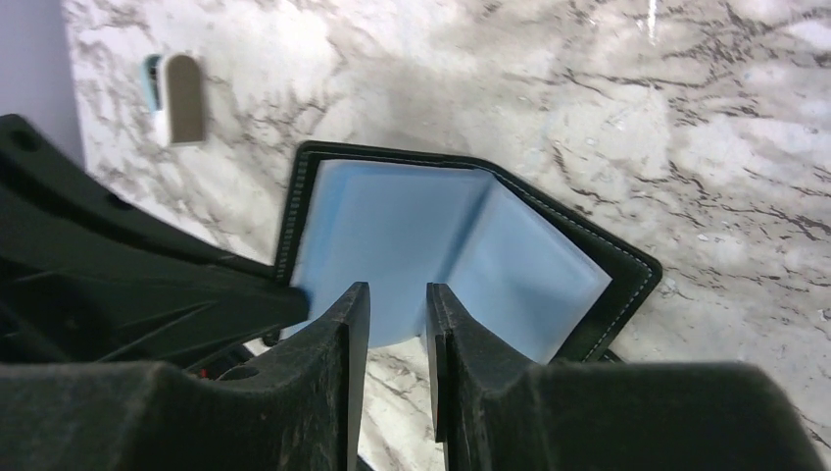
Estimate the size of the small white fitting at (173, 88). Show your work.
True span ≈ 5.9 cm
Endpoints: (169, 55), (180, 146)
Span in the image = √((180 - 169)² + (146 - 55)²) = 92 px
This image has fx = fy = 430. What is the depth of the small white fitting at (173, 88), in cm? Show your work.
Depth = focal length × true span / span in the image = 430 × 5.9 / 92 = 27.6 cm
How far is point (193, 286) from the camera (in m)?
0.15
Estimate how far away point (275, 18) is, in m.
0.24
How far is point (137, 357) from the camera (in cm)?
15.5
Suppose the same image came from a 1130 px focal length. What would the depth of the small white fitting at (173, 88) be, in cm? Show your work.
Depth = focal length × true span / span in the image = 1130 × 5.9 / 92 = 72.5 cm
